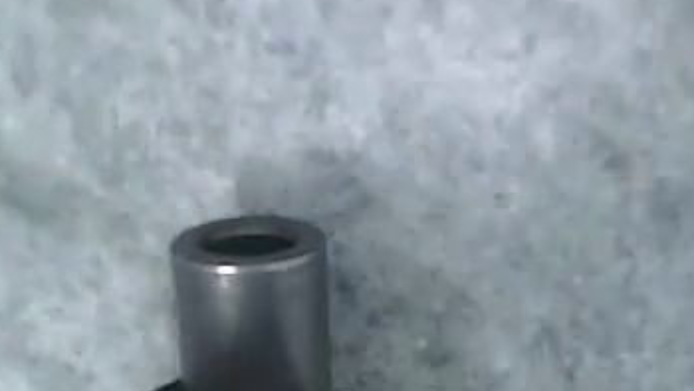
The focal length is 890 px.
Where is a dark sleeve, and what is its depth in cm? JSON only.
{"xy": [250, 322], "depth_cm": 10.1}
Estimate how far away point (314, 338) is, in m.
0.105
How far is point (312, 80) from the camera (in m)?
0.111
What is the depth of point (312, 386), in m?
0.107
